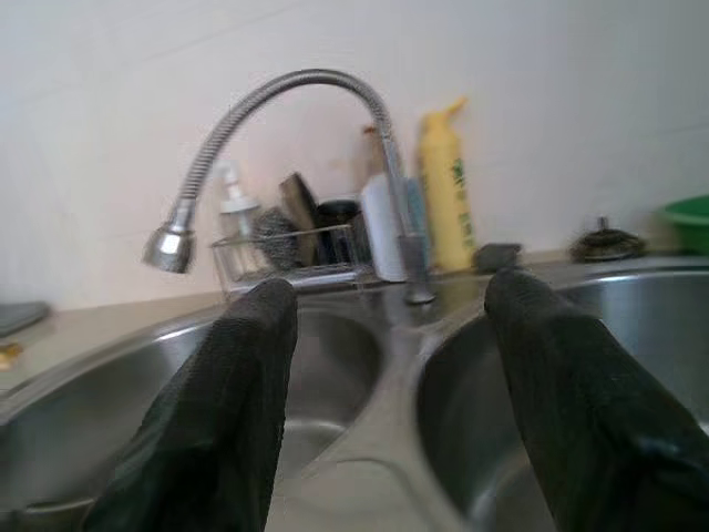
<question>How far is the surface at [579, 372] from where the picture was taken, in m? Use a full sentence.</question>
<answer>In camera coordinates, the surface at [579, 372] has a depth of 0.062 metres.</answer>
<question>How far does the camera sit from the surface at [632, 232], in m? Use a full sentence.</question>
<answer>From where the picture was taken, the surface at [632, 232] is about 0.491 metres away.</answer>
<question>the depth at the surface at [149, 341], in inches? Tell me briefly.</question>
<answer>The depth of the surface at [149, 341] is 21.3 inches.</answer>
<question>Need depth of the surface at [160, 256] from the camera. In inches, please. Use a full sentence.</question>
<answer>Measured from the camera, the surface at [160, 256] is 14.9 inches away.</answer>
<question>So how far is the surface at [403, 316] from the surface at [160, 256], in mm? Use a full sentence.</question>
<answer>A straight line from the surface at [403, 316] to the surface at [160, 256] would be 230 millimetres long.</answer>
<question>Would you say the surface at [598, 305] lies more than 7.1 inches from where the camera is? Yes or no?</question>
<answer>Yes.</answer>
